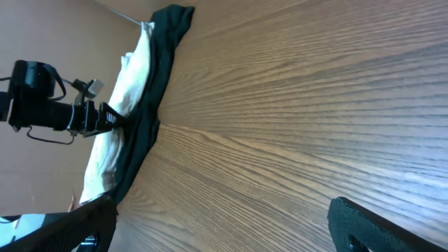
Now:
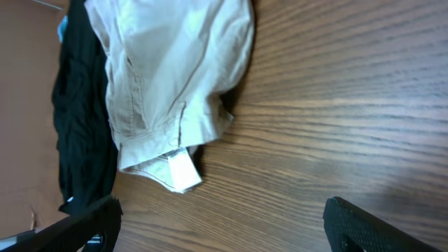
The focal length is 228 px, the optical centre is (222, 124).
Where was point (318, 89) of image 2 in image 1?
[389, 159]
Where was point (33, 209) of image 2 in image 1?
[74, 193]
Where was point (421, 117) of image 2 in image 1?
out of view
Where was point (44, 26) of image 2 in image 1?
[124, 36]
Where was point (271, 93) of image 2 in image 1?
[336, 149]
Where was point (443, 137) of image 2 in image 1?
out of view
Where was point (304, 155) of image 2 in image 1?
hidden
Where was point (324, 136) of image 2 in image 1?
[389, 208]
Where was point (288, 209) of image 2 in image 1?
out of view
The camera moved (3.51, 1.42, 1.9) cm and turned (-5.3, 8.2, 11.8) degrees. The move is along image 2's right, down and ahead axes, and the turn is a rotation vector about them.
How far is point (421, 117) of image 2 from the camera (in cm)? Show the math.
Match in image 1: out of view, so can't triangulate
Estimated depth ≈ 15.7 cm
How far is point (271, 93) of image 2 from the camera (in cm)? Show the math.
Match in image 1: (336, 149)
Lens distortion: small
Without the rotation = (336, 149) rotated by (5.3, -8.2, -11.8) degrees = (298, 108)
Shift in x = 298 - 271 = 27 px
Pixels from centre = 298 - 222 = 76 px
Depth = (focal length × move right - pixels from centre × move ahead) / shift = (228 × 3.51 - 76 × 1.9) / 27 = (800.28 - 144.4) / 27 = 655.88 / 27 = 24.3 cm
